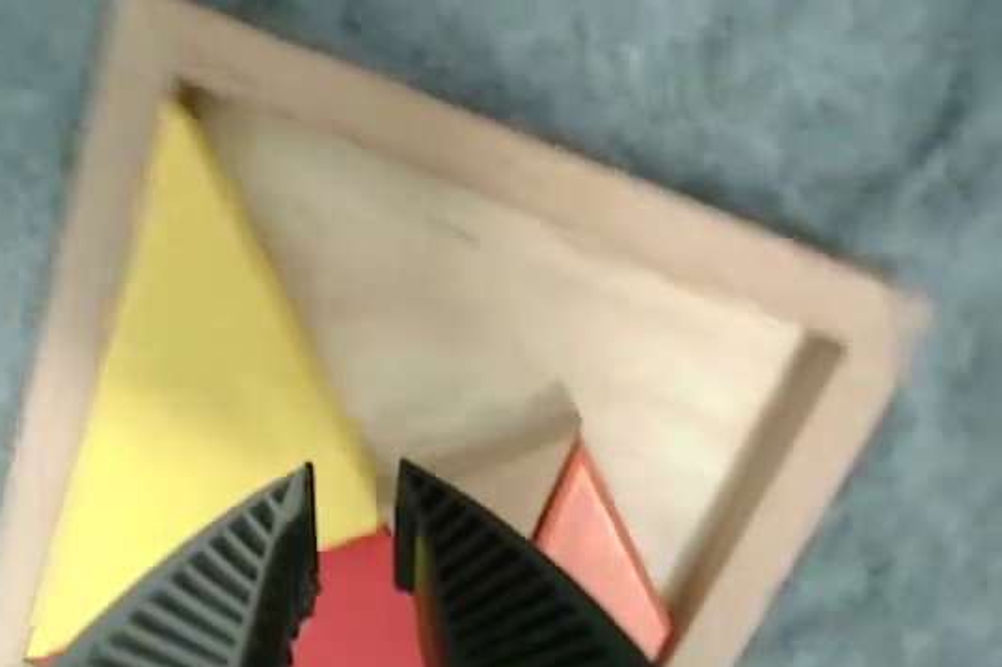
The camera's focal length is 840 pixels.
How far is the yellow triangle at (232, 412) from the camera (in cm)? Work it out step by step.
Physical size ≈ 4.2 cm
Edge pixels: (100, 379), (360, 445)
Size in the image = √((360 - 100)² + (445 - 379)²) = 268 px
Depth = focal length × physical size / size in the image = 840 × 4.2 / 268 = 13.2 cm
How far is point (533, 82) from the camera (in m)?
0.116
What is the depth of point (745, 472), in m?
0.132
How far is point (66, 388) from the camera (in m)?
0.134
